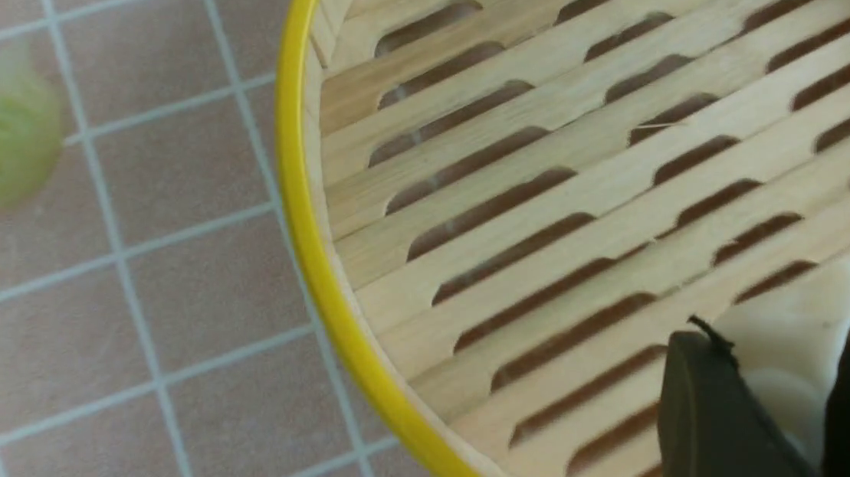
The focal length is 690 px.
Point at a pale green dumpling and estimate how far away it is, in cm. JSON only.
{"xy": [28, 96], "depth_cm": 20.9}
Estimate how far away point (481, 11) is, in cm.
20.1
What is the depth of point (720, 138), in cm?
20.3
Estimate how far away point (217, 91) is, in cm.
21.4
